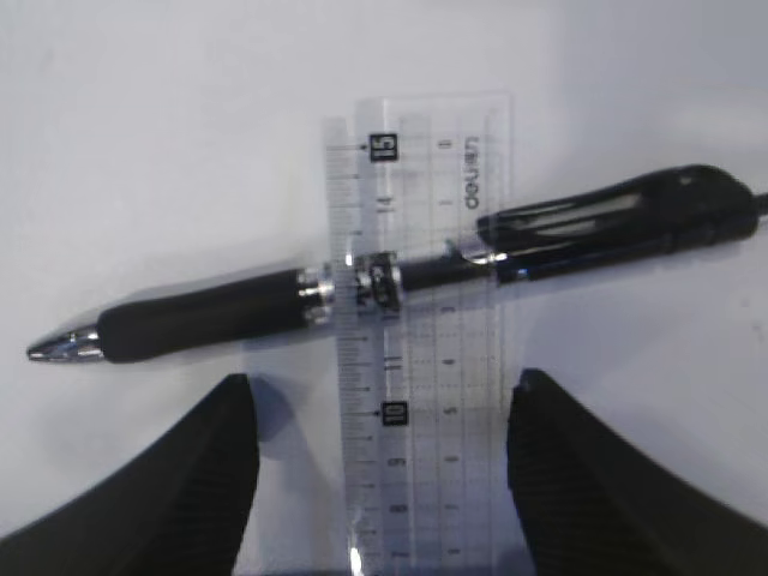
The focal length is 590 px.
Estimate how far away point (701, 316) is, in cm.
12.1
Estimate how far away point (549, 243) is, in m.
0.11
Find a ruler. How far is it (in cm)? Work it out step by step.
Position in the image: (417, 167)
Opposite edges: (338, 336), (503, 333)
Apparent size = √((503 − 338)² + (336 − 333)²) = 165 px
Physical size ≈ 3.4 cm
Distance from the camera = focal length × physical size / apparent size = 590 × 3.4 / 165 = 12.2 cm
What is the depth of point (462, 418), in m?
0.12
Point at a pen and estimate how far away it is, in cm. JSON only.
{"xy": [670, 210], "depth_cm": 10.8}
